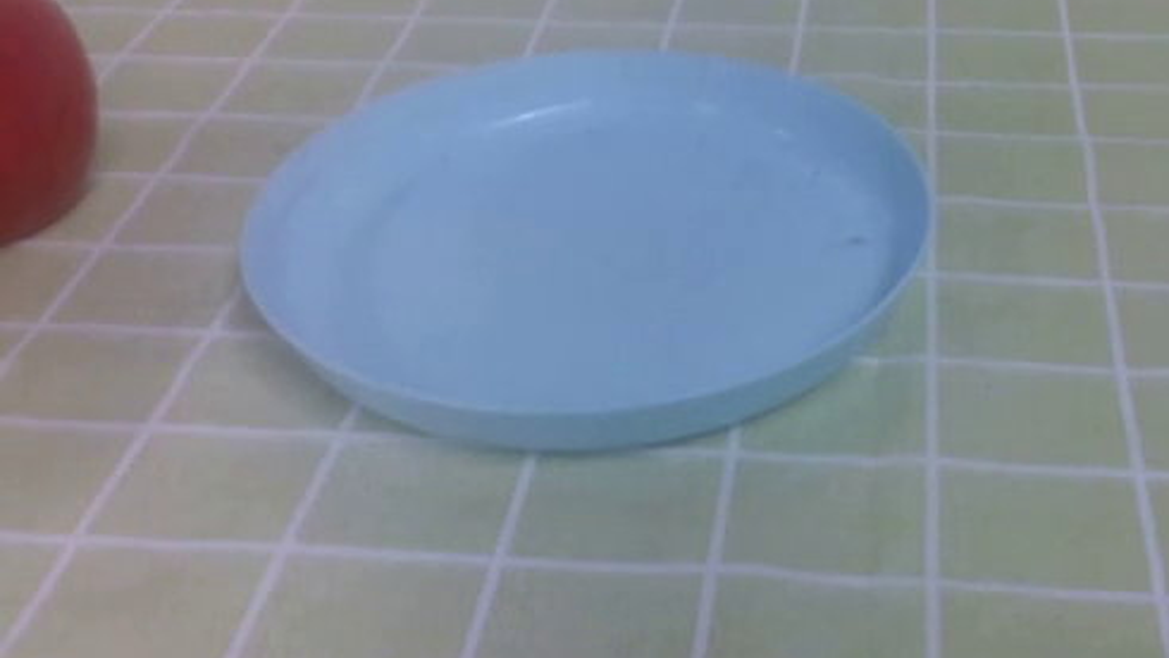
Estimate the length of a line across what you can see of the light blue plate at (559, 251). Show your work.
Real size ≈ 18.8 cm
Edge pixels: (244, 251), (922, 251)
Size in the image = 922 - 244 = 678 px
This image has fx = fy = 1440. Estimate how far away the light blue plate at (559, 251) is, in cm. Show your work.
Distance = focal length * real size / size in the image = 1440 * 18.8 / 678 = 39.9 cm
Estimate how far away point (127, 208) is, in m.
0.454
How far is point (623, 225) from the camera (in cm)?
43.9
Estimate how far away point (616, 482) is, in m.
0.353
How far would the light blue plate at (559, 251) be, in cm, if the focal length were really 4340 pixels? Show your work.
Distance = focal length * real size / size in the image = 4340 * 18.8 / 678 = 120.3 cm
